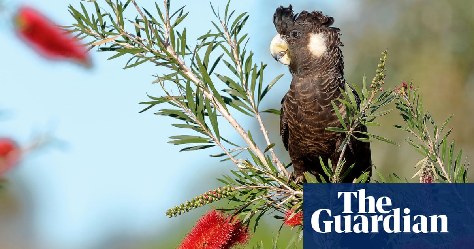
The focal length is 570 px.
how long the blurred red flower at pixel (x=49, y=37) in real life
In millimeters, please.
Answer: 100 millimeters.
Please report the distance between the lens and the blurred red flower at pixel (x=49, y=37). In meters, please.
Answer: 0.647 meters.
